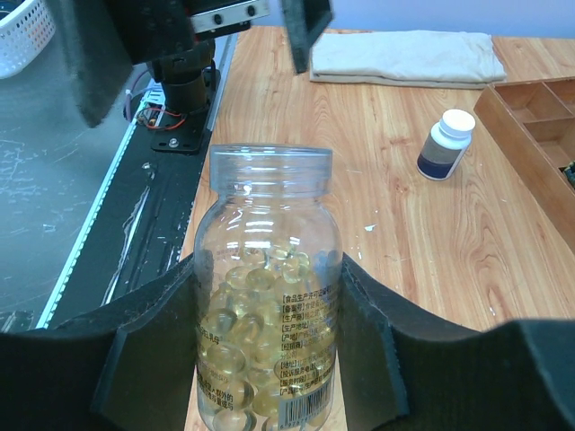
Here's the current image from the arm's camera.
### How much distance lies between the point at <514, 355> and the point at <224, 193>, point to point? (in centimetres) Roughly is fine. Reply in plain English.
The distance of the point at <514, 355> from the point at <224, 193> is about 8 centimetres.

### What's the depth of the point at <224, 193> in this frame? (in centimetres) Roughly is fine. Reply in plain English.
The depth of the point at <224, 193> is 10 centimetres.

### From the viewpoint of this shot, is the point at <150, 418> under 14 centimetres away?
Yes

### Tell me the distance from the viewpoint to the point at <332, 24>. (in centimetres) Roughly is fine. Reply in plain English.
Along the camera's viewing axis, the point at <332, 24> is 72 centimetres out.

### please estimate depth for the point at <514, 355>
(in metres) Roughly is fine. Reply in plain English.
The camera sees the point at <514, 355> at a depth of 0.04 metres.

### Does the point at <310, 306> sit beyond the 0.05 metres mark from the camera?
Yes

